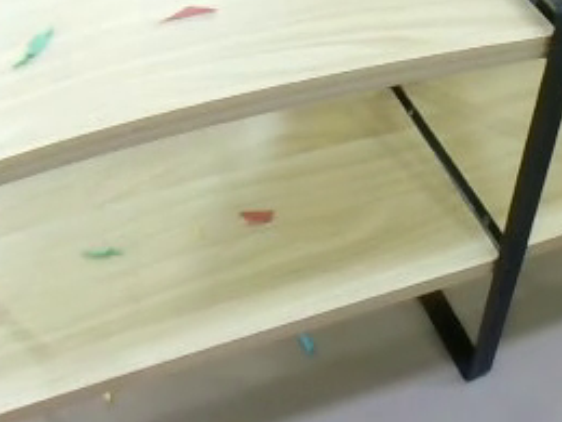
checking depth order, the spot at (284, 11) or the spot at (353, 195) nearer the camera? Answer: The spot at (284, 11) is nearer.
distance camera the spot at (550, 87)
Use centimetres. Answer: Around 39.6 cm.
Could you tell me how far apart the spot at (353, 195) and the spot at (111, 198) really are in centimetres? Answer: Straight line: 17.4 cm.
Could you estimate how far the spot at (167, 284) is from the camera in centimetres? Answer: Depth: 50.6 cm.
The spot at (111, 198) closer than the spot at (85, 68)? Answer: no
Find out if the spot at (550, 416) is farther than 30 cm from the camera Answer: yes
